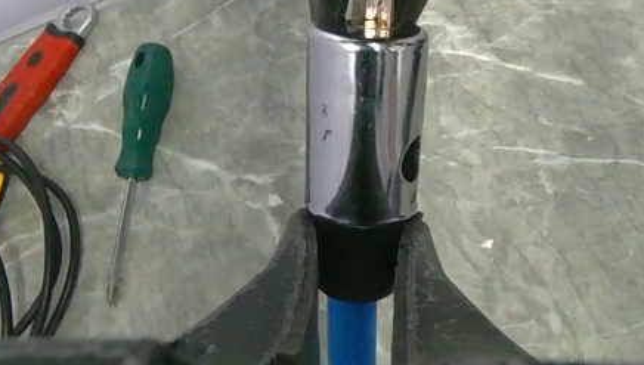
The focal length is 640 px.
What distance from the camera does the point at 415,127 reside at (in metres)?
0.126

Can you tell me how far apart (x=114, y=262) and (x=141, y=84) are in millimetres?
107

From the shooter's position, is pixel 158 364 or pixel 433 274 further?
pixel 433 274

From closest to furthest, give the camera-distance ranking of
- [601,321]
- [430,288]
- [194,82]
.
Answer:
[430,288] < [601,321] < [194,82]

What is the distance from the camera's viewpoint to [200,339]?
0.273ft

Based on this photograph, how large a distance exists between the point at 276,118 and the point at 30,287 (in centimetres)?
18.0

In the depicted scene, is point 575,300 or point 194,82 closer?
point 575,300

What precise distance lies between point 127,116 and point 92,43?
0.100 meters

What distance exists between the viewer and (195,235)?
37.6 centimetres

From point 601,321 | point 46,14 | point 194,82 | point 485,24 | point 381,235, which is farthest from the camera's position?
point 46,14

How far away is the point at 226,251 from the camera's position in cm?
36.5

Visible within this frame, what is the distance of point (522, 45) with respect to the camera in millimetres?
341

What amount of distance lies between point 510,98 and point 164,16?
25.1 centimetres

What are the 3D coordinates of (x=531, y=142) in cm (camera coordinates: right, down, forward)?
(10.8, -2.1, 31.9)

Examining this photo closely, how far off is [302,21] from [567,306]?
23.6 centimetres

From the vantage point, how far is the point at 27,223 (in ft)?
1.403

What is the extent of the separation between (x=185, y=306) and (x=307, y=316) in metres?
0.285

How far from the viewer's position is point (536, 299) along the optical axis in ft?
0.954

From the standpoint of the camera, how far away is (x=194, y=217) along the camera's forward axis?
15.00 inches

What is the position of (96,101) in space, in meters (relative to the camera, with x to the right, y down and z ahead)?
(-0.150, -0.055, 0.446)

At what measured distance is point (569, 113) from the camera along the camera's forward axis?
0.316 metres

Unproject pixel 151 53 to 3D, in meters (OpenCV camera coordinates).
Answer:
(-0.104, -0.080, 0.406)
